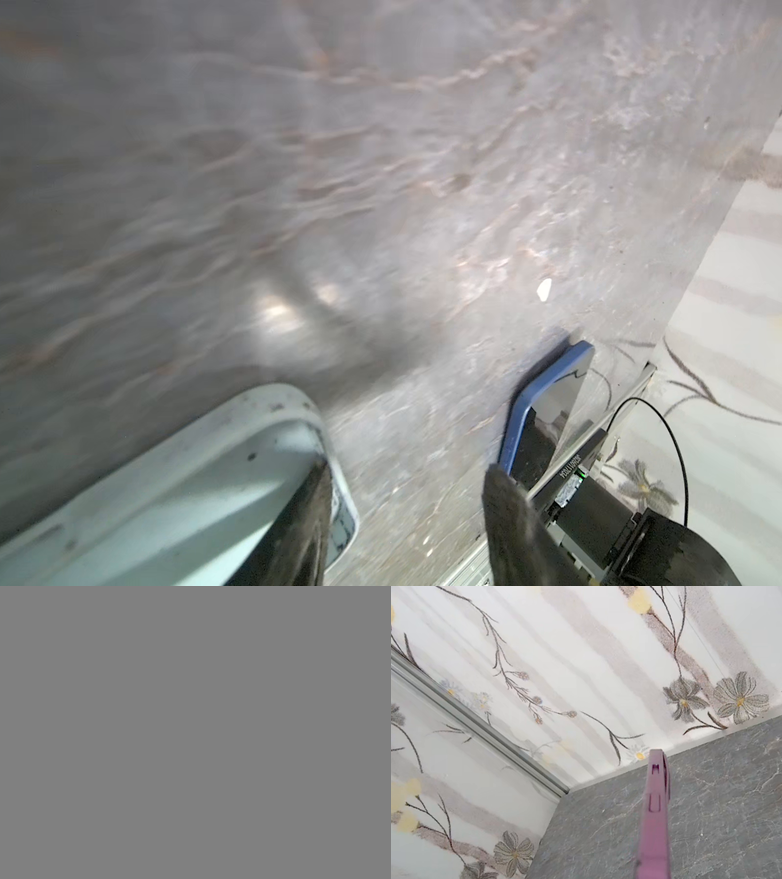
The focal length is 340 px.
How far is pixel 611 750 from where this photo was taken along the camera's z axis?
0.85m

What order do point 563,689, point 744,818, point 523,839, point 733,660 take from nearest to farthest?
point 744,818
point 733,660
point 563,689
point 523,839

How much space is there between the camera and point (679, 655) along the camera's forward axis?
60.3 centimetres

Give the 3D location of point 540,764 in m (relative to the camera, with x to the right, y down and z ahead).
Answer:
(-0.119, 0.087, 1.004)

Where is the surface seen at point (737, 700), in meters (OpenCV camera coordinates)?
(0.288, -0.058, 0.611)

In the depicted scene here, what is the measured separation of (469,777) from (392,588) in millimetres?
403

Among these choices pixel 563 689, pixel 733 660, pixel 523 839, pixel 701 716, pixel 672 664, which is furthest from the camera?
pixel 523 839

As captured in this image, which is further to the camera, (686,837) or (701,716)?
(701,716)

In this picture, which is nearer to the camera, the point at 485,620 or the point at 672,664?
the point at 672,664

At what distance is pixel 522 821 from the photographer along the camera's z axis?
957 millimetres

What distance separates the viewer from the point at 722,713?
64.3 centimetres

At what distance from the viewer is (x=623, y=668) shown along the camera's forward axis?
67.1 cm

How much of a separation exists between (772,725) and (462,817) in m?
0.72

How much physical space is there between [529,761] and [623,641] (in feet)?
1.59

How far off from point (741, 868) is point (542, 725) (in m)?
0.59

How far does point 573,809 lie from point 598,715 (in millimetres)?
256

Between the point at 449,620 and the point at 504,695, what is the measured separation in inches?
7.11

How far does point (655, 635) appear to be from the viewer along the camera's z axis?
0.60 m

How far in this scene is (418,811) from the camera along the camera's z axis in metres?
0.83

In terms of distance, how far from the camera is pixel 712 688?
0.62m

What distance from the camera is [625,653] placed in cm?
64.9

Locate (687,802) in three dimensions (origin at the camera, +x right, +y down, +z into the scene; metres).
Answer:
(0.183, 0.116, 0.577)
